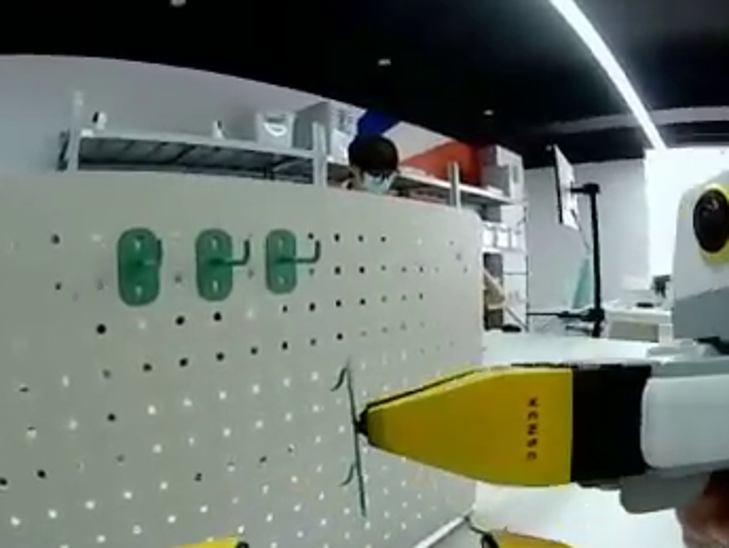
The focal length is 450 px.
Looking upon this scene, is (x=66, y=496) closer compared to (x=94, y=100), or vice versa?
(x=66, y=496)

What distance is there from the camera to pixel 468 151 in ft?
15.777

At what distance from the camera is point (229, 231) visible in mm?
282

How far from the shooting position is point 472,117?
4.407 m

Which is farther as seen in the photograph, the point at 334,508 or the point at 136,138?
the point at 136,138

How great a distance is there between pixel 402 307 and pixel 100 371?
10.24 inches

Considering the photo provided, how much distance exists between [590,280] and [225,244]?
7.122ft

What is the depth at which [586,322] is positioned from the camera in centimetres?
202.7

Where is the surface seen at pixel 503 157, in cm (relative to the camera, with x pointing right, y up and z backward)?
(158.9, 136.7, -487.5)

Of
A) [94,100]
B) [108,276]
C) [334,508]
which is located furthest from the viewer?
[94,100]

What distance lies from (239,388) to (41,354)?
13.4 cm

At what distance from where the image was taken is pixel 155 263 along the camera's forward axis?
24.6 cm

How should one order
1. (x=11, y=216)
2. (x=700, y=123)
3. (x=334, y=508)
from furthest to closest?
(x=700, y=123)
(x=334, y=508)
(x=11, y=216)

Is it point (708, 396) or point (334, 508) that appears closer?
point (708, 396)

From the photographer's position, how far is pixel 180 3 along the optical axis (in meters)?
2.121

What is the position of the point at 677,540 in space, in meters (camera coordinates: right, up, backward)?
(0.372, -0.295, -0.358)

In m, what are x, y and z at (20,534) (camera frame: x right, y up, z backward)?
(-0.202, -0.141, -0.167)

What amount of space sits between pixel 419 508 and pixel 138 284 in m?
0.359

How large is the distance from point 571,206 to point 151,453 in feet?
7.381

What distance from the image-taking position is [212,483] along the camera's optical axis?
264 mm

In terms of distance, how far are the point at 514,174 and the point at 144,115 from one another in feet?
12.634

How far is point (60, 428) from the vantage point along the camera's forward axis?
19.7 centimetres

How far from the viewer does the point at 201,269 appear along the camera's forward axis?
26.8 centimetres
